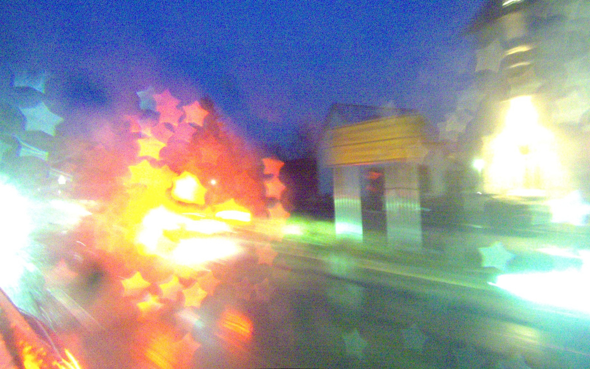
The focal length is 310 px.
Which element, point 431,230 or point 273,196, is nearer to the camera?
point 431,230

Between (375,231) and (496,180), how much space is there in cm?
1126

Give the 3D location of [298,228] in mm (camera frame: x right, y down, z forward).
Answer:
(216, 1108, 7789)

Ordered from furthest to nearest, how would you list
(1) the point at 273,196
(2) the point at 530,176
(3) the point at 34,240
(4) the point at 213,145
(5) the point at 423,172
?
(4) the point at 213,145
(1) the point at 273,196
(2) the point at 530,176
(3) the point at 34,240
(5) the point at 423,172

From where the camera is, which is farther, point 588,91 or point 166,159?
point 166,159

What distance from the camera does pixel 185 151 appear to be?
64092 mm

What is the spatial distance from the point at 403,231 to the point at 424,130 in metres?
1.95

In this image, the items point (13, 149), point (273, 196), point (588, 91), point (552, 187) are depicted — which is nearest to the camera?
point (588, 91)

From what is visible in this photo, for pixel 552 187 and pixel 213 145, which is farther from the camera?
pixel 213 145

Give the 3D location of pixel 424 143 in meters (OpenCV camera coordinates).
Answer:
(2.57, -0.74, 5.86)

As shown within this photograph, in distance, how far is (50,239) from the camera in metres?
9.51

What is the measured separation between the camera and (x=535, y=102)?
42.6 ft

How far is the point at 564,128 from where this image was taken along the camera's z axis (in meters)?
12.2

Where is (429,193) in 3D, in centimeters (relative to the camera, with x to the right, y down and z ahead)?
(263, 18, 581)

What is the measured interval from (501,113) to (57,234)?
740 inches

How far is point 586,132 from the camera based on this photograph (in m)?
11.7

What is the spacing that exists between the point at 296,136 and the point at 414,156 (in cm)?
4303

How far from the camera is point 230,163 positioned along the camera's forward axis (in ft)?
222

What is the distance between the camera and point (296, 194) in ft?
105

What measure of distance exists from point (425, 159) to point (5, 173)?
94.7 metres

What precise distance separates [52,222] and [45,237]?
6.12 metres

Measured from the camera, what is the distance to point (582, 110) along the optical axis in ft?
38.6

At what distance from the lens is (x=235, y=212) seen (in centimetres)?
548
